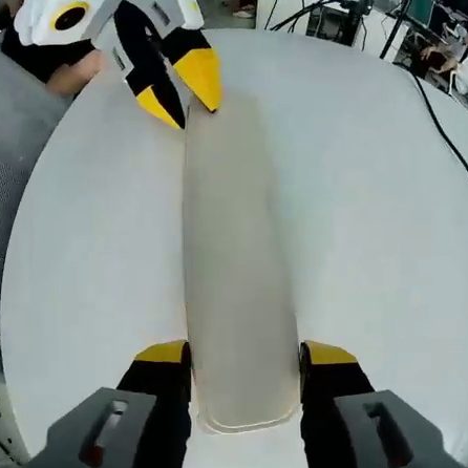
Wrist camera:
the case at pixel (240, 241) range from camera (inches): 4.8
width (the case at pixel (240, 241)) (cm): 5.7
